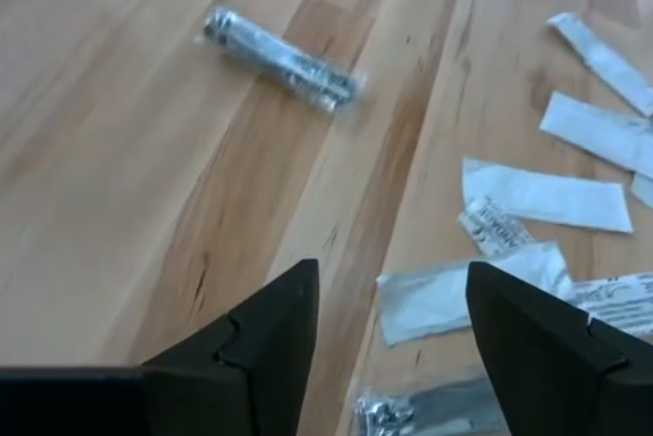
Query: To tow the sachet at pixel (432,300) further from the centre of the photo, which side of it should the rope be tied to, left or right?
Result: right
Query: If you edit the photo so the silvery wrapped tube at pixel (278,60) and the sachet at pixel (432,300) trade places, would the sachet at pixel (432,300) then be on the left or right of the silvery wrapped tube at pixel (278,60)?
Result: left
